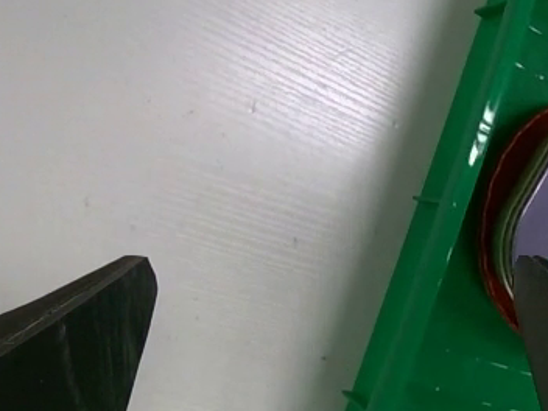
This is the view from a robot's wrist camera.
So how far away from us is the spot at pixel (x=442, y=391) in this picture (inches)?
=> 15.1 inches.
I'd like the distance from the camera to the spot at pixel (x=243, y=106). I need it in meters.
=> 0.342 meters.
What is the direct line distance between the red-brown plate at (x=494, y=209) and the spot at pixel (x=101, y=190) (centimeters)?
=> 22.3 centimeters.
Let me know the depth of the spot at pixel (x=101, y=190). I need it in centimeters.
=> 32.6 centimeters.
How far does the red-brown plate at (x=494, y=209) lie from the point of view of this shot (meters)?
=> 0.356 meters.
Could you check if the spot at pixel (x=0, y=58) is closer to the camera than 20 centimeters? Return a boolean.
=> False
